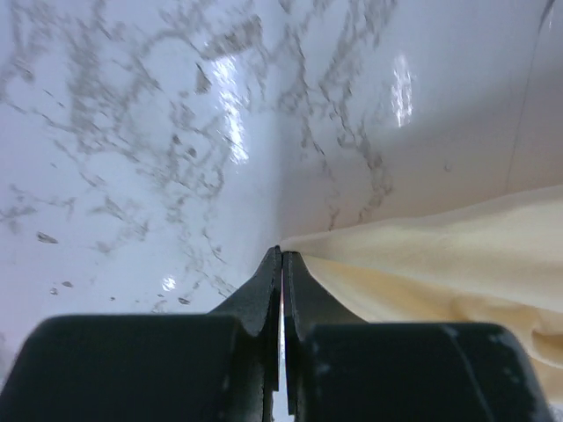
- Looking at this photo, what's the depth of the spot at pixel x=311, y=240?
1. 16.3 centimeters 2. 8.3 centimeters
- 1
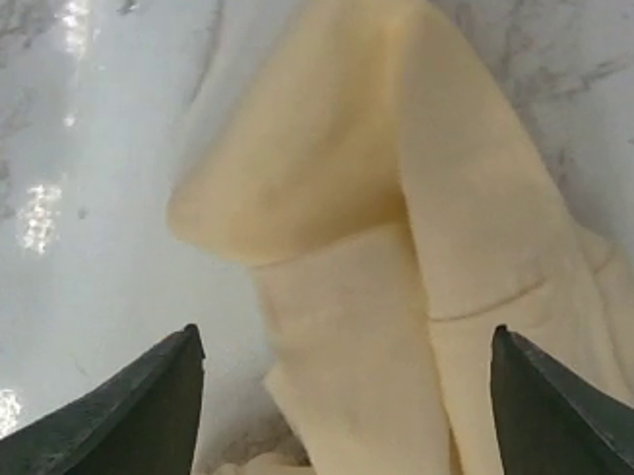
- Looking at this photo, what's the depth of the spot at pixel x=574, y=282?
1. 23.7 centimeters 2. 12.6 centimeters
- 1
